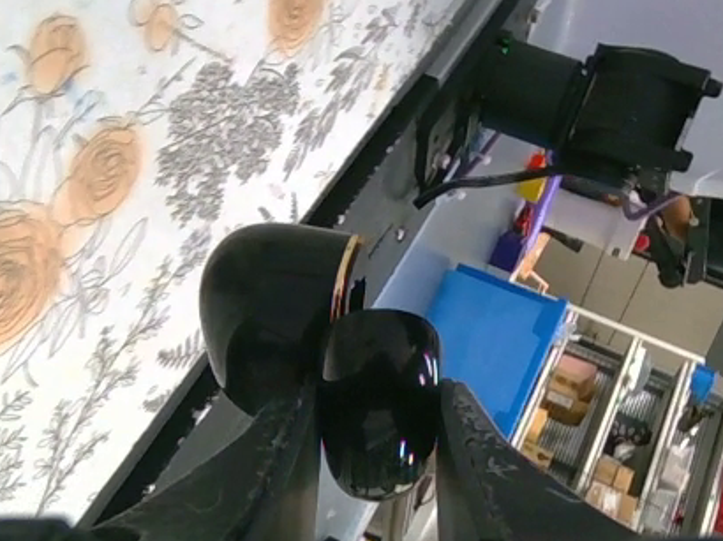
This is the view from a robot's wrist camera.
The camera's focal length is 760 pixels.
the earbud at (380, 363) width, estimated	0.021 meters.
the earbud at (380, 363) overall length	0.034 meters.
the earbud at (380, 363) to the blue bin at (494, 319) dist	0.566 meters.
